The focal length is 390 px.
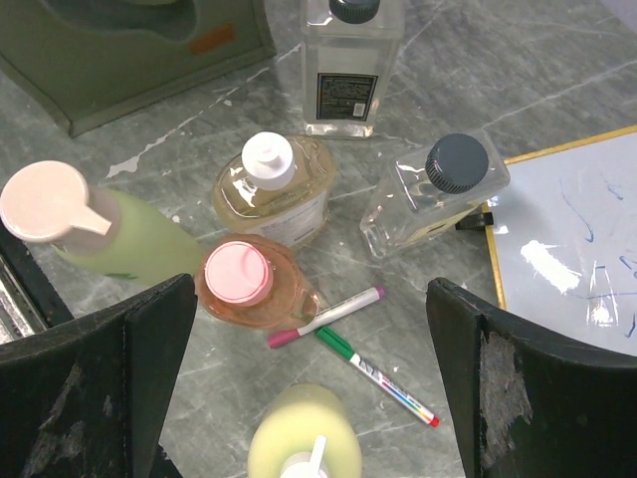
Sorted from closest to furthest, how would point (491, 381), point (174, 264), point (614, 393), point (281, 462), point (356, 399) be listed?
point (614, 393)
point (491, 381)
point (281, 462)
point (174, 264)
point (356, 399)

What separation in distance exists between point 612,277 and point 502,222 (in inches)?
3.96

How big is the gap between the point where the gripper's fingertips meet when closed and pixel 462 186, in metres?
0.128

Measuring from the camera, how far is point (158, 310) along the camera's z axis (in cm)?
11.2

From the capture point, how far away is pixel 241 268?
7.55 inches

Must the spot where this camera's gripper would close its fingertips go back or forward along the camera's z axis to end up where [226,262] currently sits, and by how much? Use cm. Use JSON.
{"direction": "forward", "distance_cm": 4.2}

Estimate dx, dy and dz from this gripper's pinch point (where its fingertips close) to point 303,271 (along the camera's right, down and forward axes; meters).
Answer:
(-0.020, 0.019, 0.247)

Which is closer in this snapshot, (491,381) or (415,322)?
(491,381)

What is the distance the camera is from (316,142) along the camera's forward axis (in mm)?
275

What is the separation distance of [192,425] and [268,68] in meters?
0.382

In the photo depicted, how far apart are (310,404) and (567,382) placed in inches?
8.98

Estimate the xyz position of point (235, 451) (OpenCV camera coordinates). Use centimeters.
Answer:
(-8.3, 19.8, 35.6)

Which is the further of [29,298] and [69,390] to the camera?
[29,298]

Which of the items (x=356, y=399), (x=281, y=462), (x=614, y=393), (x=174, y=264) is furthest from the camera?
(x=356, y=399)

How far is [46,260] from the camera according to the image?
0.388 metres

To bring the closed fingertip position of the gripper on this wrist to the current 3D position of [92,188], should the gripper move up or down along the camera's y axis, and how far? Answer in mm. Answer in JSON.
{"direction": "up", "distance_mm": 45}

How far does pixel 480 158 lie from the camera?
236 mm

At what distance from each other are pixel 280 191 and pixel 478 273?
0.251 meters

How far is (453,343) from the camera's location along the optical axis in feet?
0.401

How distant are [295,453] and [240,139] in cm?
31.2

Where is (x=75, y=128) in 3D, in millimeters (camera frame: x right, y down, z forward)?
(-269, -115, 416)

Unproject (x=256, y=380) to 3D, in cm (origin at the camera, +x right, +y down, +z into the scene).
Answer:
(-6.6, 13.7, 37.1)

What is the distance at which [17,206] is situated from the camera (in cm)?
21.5

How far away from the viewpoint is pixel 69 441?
7.3cm

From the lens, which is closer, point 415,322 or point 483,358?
point 483,358

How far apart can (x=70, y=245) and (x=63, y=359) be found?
0.616 feet

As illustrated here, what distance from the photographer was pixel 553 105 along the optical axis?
451 millimetres
